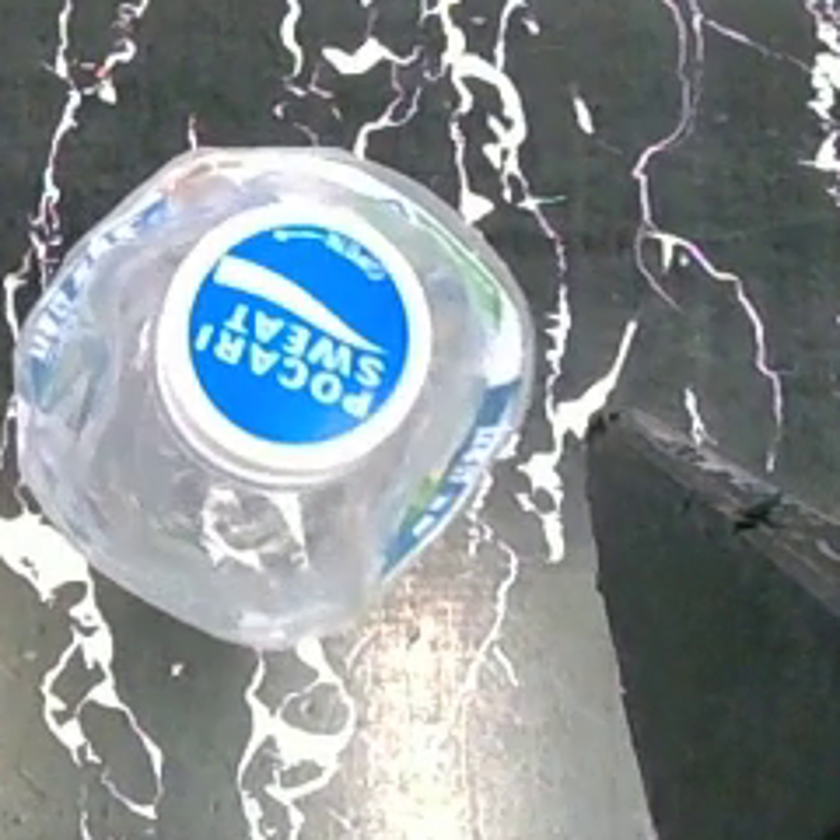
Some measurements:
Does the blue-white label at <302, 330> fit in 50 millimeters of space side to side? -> yep
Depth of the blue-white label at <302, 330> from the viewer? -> 14.8 centimeters
